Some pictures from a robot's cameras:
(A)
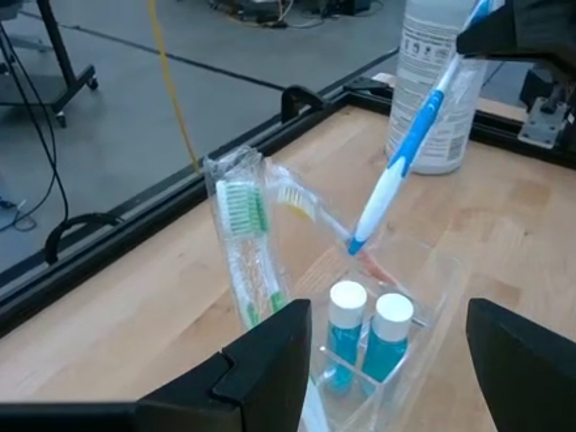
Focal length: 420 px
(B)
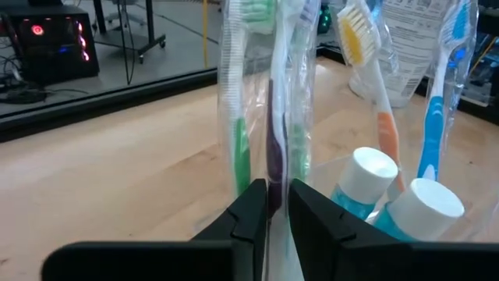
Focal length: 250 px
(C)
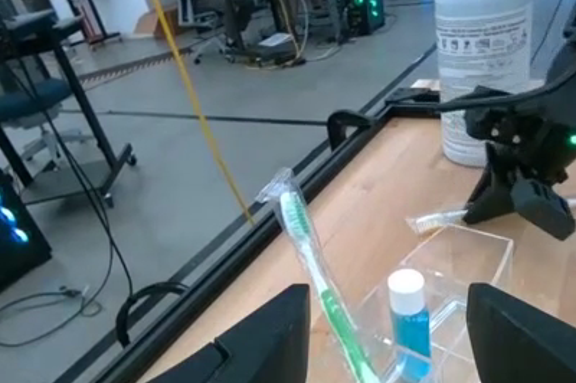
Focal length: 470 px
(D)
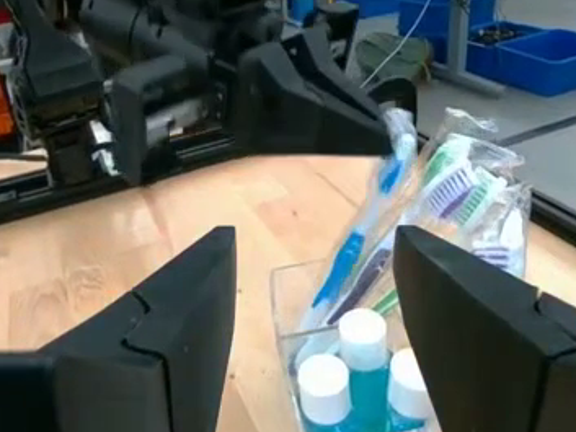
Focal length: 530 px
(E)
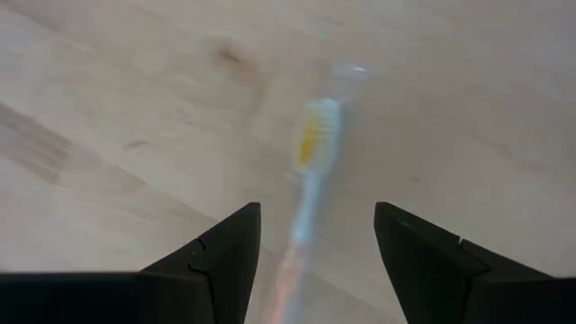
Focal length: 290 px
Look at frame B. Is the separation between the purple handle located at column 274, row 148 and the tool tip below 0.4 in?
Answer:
No
